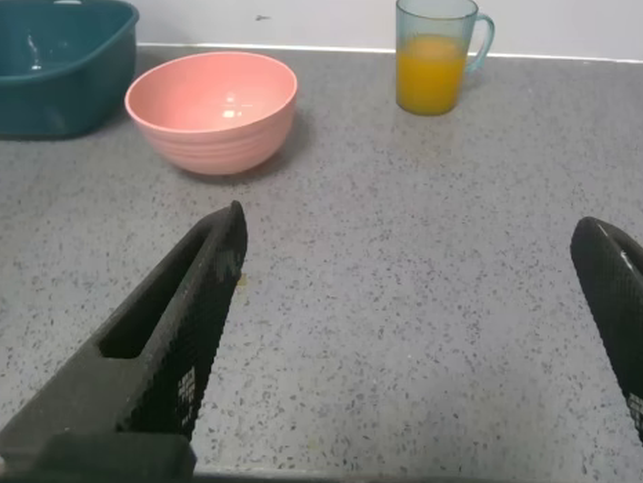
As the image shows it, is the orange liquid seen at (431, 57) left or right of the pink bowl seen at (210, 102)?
right
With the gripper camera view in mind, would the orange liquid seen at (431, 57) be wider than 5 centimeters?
yes
